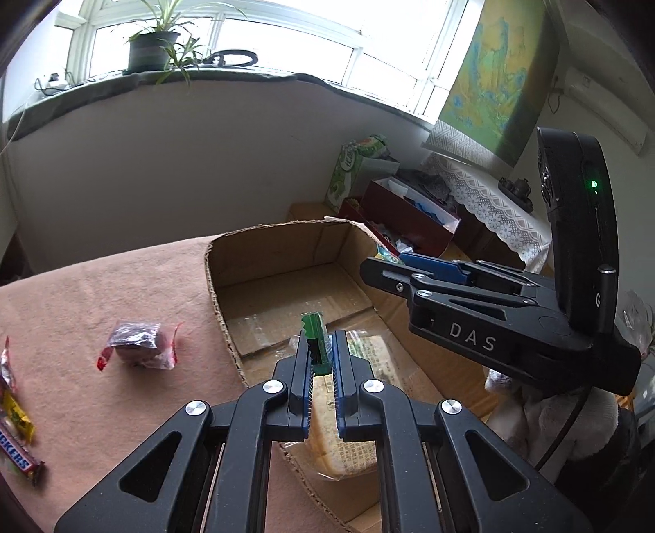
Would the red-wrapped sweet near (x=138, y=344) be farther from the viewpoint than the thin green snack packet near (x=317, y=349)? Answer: Yep.
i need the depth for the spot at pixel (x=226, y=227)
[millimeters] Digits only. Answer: 787
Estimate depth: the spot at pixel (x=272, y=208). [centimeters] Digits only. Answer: 84.3
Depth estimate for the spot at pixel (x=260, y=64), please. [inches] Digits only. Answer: 39.2
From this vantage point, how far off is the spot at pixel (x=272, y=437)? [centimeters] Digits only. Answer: 6.3
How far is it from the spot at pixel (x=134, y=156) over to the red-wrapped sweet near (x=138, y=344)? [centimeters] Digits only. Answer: 57.1
